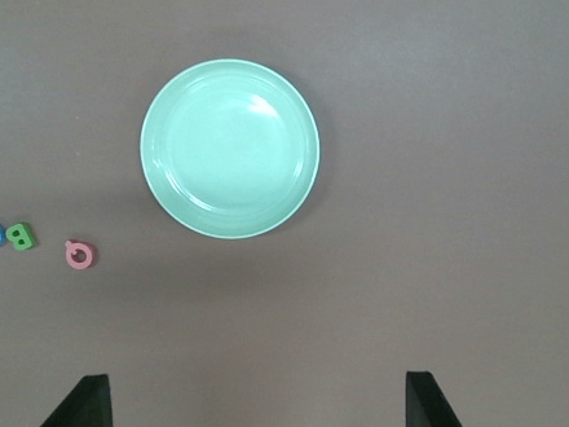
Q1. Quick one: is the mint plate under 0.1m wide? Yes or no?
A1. No.

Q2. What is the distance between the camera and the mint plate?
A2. 0.57m.

